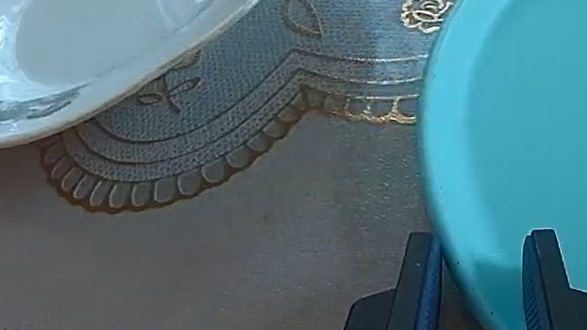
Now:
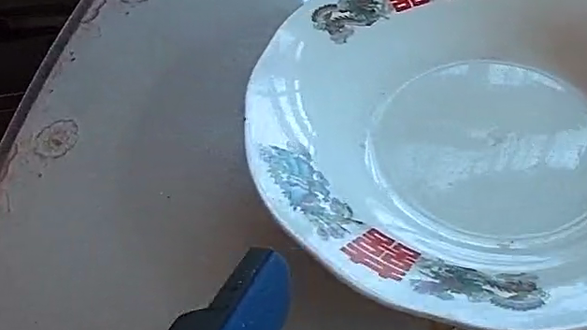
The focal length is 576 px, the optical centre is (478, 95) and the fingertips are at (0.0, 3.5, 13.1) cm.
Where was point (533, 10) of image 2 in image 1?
out of view
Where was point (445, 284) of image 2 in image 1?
[2, 116]
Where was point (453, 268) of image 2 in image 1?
[23, 102]
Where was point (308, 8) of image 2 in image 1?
out of view
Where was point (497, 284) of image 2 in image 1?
[46, 102]
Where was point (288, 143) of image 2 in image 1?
out of view
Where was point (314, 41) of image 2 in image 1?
out of view
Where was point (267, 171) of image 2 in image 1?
out of view
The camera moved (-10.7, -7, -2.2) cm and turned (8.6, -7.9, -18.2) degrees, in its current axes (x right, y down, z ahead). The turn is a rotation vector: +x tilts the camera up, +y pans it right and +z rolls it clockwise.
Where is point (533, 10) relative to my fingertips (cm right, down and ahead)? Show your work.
Match in image 1: out of view, so can't triangulate
Depth by eye ≈ 28.3 cm
Right of the camera = (x − centre x) × depth / focal length = (533 − 478) × 28.3 / 576 = 2.7 cm
Down from the camera = (y − centre y) × depth / focal length = (10 − 95) × 28.3 / 576 = -4.2 cm
Offset = (right, down, depth) − fingertips = (2.7, -4.2, 28.3) − (0.0, 3.5, 13.1) = (2.7, -7.7, 15.2) cm
Would the fingertips close on that exact spot? no
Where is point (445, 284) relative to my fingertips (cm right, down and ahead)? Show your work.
Match in image 1: (2, 116)
Lens distortion: too large to triangulate
Depth by eye ≈ 16.3 cm
Right of the camera ≈ -1.0 cm
Down from the camera ≈ 5.6 cm
Offset = (right, down, depth) − fingertips = (-1.0, 5.6, 16.3) − (0.0, 3.5, 13.1) = (-1.0, 2.1, 3.2) cm
Would the fingertips close on that exact spot? no
